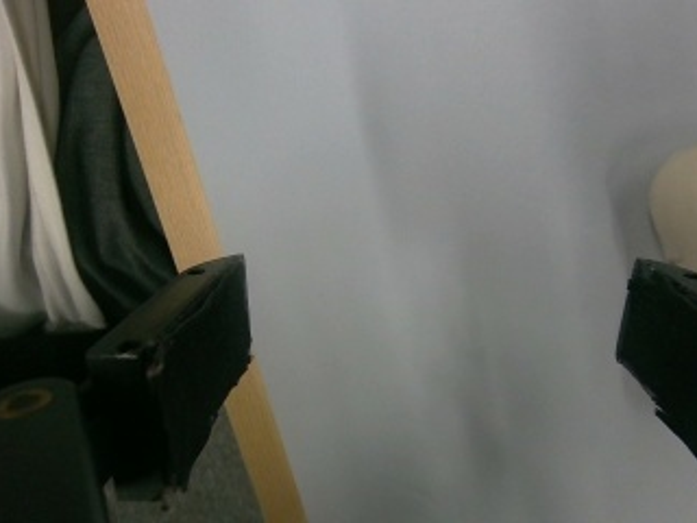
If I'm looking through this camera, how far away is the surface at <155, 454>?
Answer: Around 62 millimeters
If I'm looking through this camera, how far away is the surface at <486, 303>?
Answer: Around 174 millimeters
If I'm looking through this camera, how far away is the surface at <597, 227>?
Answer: Around 160 millimeters
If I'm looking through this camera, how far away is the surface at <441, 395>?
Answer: Around 187 millimeters
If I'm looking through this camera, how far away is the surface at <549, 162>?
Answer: Around 158 millimeters
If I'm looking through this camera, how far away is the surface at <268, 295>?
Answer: Around 189 millimeters
